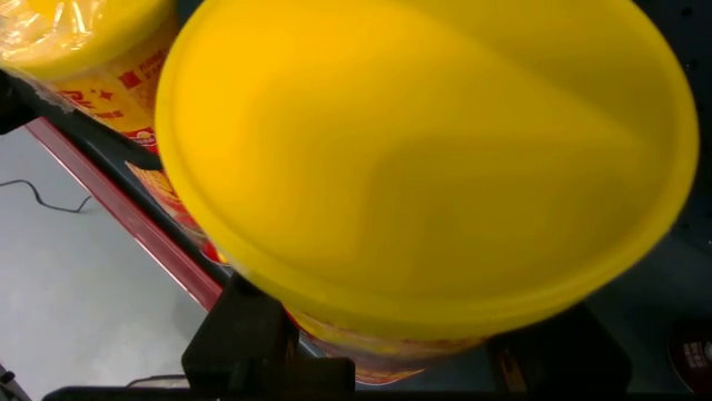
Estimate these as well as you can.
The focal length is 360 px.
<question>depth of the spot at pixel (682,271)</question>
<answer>301 mm</answer>
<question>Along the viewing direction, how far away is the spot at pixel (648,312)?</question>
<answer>284 mm</answer>
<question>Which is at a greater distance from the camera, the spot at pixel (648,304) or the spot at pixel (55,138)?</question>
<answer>the spot at pixel (55,138)</answer>
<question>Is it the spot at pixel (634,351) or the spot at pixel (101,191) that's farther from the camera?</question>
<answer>the spot at pixel (101,191)</answer>
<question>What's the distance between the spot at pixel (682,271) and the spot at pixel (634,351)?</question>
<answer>88 mm</answer>
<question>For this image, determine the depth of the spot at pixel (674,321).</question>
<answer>282 mm</answer>
